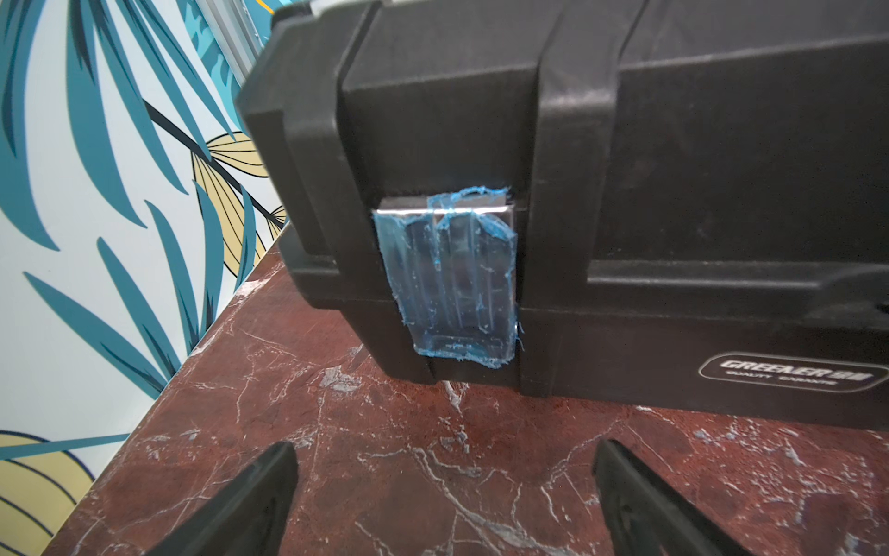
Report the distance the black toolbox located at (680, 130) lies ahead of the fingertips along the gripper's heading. Approximately 1.9 centimeters.
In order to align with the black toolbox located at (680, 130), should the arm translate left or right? Right for the black toolbox located at (680, 130).
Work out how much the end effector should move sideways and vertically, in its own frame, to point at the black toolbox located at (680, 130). It's 5.7 centimeters right and 8.4 centimeters up in the gripper's frame.
